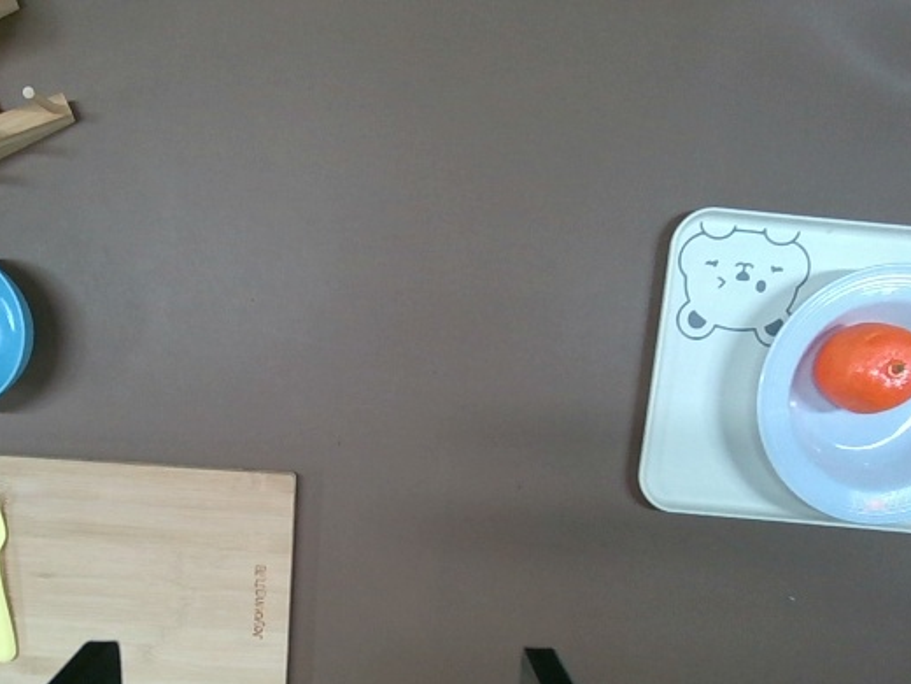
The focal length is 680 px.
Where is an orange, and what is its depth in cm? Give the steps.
Location: (868, 367)
Endpoints: (866, 323), (866, 413)
Apparent size = 413 − 323 = 90 px
Actual size ≈ 7.4 cm
Depth = focal length × actual size ÷ apparent size = 680 × 7.4 ÷ 90 = 55.9 cm
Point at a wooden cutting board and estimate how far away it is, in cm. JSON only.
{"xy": [167, 562], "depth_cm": 61.0}
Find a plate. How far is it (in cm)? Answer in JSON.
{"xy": [847, 463], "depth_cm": 60.4}
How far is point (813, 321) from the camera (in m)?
0.590
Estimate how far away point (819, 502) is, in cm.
60.1
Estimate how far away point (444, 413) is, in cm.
60.5
